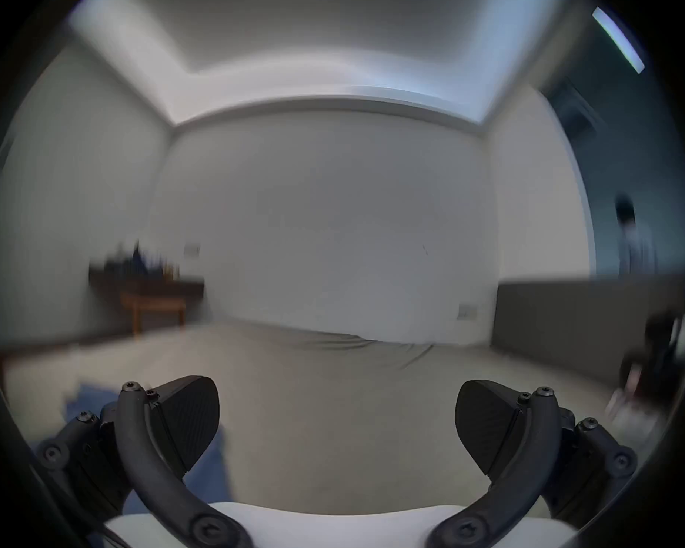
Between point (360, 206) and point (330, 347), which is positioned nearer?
point (330, 347)

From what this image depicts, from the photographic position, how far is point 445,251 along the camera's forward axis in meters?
1.418

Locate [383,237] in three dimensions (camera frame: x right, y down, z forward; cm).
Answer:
(28.6, -25.3, 142.9)

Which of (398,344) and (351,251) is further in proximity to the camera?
(351,251)

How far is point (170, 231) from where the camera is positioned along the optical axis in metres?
1.466

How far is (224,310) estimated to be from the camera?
140.8 centimetres

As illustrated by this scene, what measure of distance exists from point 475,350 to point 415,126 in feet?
6.133

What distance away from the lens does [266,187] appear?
4.814 feet

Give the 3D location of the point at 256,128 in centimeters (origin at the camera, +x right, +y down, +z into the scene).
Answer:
(-77.6, -132.6, 151.6)

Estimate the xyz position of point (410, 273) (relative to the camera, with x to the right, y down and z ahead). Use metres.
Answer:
(0.469, -0.004, 1.410)

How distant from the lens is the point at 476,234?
4.664ft

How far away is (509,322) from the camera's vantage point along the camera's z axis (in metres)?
1.161

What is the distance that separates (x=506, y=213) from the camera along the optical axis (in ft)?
4.340

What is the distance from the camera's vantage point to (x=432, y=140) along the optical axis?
1483 mm

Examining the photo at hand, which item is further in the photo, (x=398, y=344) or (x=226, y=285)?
(x=226, y=285)

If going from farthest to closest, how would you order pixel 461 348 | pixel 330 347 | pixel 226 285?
1. pixel 226 285
2. pixel 461 348
3. pixel 330 347

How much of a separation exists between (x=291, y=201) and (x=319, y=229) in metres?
0.300

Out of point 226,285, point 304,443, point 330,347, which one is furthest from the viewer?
point 226,285

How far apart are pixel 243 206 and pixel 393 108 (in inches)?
59.77

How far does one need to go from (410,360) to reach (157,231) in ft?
7.629

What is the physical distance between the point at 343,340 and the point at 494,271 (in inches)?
50.66

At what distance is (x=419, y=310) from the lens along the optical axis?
1.392m

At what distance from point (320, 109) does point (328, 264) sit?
55.97 inches
